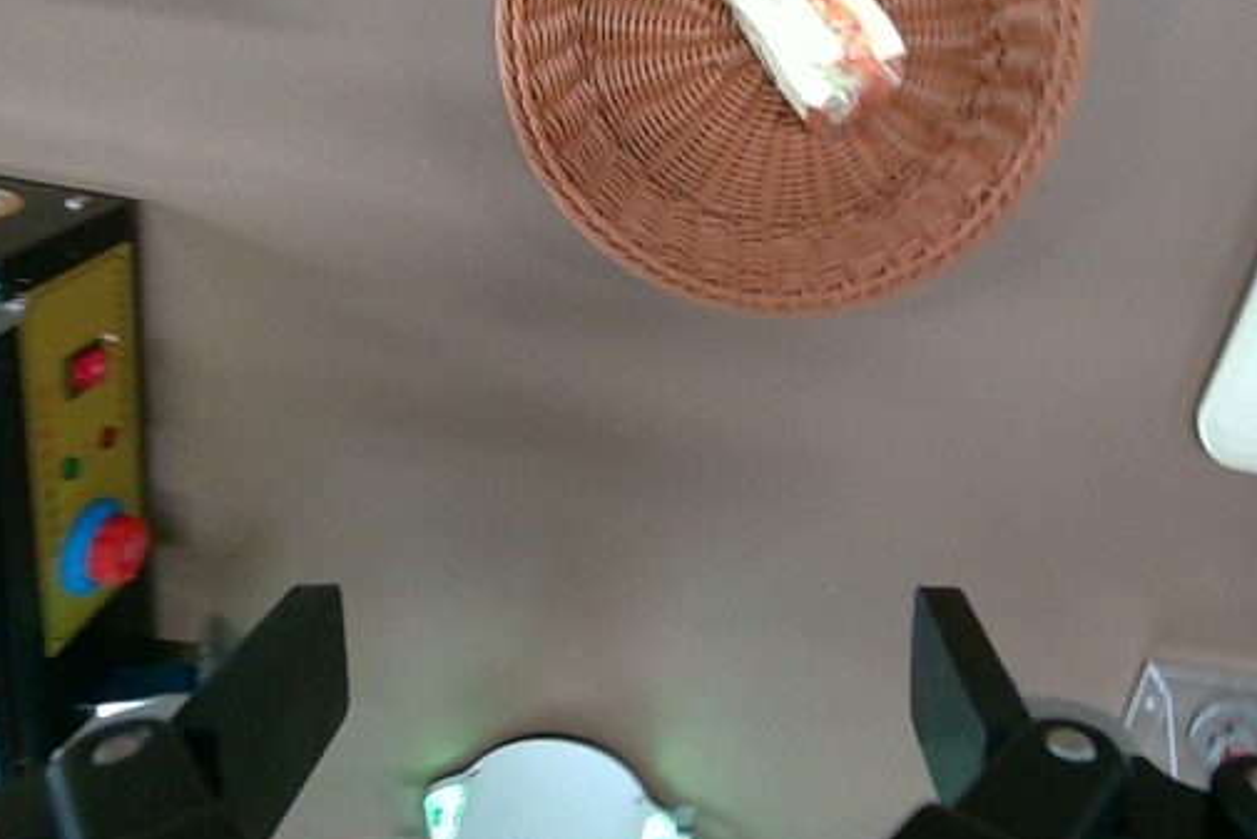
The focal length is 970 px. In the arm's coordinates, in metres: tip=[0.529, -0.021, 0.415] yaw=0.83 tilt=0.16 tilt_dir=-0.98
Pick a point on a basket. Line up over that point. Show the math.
Basket: pixel (660, 135)
Going straight down, the gripper lands at: (710, 156)
Gap right in the picture ≈ -0.028 m
Gap up in the picture ≈ 0.012 m
Picture right, in the arm's axes = (cos(yaw), sin(yaw)) = (cos(0.83), sin(0.83)) = (0.675, 0.738)
Picture up, in the arm's axes = (-sin(yaw), cos(yaw)) = (-0.738, 0.675)
Move = gap right × picture right + gap up × picture up = -0.028 × (0.675, 0.738) + 0.012 × (-0.738, 0.675) = (-0.028, -0.013) m
New position = tip + move = (0.529, -0.021) + (-0.028, -0.013) = (0.501, -0.034) m
Length of the move = √((-0.028)² + (-0.013)²) = 0.031 m
Already lined up (within 0.02 m)? 0.031 ≥ 0.02, so no
